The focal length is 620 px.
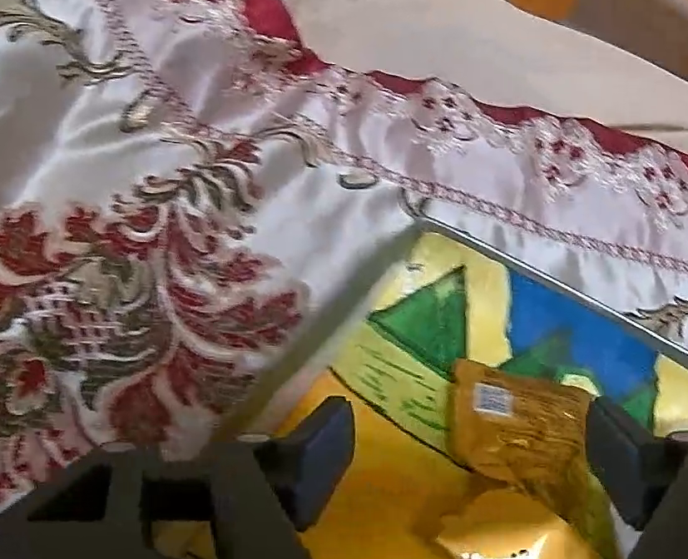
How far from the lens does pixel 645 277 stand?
0.305 metres

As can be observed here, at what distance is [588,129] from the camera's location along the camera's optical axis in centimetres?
32.9

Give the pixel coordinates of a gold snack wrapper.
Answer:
[521,432]

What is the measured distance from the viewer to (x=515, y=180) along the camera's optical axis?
31.8 cm

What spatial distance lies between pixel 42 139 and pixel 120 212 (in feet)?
0.195

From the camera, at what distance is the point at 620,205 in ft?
1.042

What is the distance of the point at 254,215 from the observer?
10.44 inches

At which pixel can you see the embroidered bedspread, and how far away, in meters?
(51, 100), 0.267 meters

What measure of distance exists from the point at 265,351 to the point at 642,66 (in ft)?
0.997

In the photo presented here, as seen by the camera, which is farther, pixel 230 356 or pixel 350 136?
pixel 350 136

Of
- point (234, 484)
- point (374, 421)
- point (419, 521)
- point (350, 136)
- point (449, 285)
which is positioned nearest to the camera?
point (234, 484)

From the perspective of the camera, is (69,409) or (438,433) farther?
(438,433)

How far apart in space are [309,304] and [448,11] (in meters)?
0.223

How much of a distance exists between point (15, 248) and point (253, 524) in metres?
0.203

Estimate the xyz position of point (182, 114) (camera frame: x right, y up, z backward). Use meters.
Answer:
(-0.085, 0.082, -0.301)

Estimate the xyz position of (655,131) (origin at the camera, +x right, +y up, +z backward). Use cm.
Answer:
(18.7, 9.1, -33.4)

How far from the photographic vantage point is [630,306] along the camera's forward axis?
0.953 ft

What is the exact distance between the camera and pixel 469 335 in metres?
0.246

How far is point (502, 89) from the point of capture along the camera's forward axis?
0.344 meters
